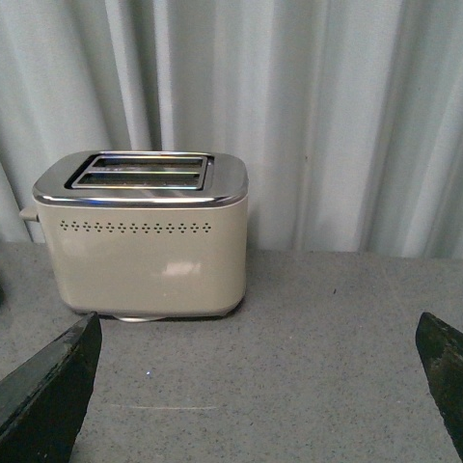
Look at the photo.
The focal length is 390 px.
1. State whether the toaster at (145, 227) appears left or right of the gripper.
Left.
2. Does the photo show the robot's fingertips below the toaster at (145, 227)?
Yes.
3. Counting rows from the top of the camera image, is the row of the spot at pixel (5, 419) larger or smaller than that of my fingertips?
Larger.
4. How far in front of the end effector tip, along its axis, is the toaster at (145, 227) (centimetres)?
About 29.5 cm.
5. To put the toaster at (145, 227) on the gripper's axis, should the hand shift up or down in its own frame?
Down.
